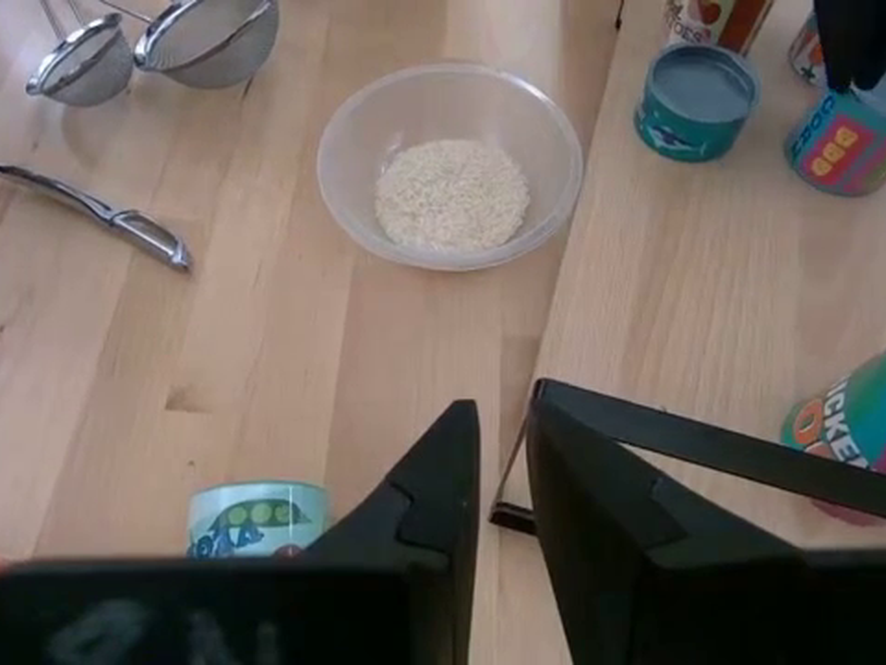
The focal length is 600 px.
Q1. Euclidean distance, fingertips → the can @ 864,130 in centimetres? Return JSON.
A1. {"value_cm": 31.1}

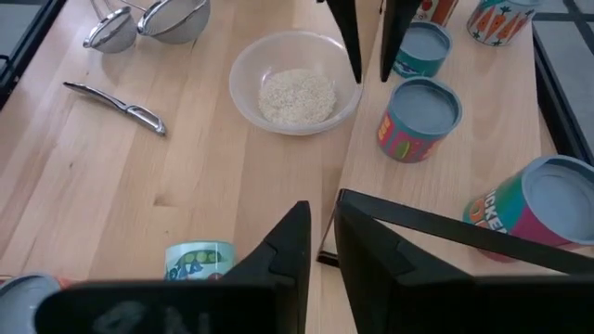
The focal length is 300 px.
Q2. Euclidean distance, fingertips → the can @ 425,46 in centimetres? Return JSON.
A2. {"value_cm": 31.2}

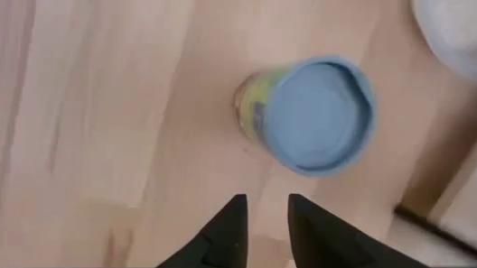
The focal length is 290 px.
Q3. Euclidean distance, fingertips → the can @ 303,104 in centimetres? Return JSON.
A3. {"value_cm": 7.2}

